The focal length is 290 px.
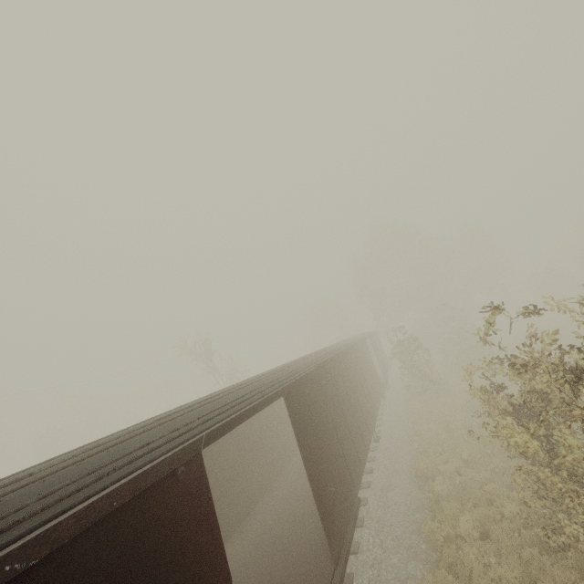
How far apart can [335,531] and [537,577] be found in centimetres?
406

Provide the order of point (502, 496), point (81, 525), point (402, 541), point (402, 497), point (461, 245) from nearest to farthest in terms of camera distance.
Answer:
point (81, 525) < point (402, 541) < point (502, 496) < point (402, 497) < point (461, 245)

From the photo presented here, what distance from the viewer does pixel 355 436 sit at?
9898mm

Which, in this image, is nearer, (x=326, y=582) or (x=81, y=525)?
(x=81, y=525)

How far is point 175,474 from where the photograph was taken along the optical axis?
10.5ft

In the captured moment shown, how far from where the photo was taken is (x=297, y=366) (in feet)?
30.2

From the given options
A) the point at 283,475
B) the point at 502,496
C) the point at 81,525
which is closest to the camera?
the point at 81,525

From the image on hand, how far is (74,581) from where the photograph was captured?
2148 millimetres

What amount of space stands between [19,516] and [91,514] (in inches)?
21.2

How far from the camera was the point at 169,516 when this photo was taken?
117 inches

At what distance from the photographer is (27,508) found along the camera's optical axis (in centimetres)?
235

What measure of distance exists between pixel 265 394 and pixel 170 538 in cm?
277

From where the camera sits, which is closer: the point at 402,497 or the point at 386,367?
the point at 402,497

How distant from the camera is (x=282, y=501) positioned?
8.89 meters

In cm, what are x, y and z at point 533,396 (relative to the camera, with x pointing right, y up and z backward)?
(513, -222, -621)

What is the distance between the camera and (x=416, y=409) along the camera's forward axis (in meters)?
18.0

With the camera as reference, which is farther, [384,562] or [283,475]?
[283,475]

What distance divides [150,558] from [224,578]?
1.15 m
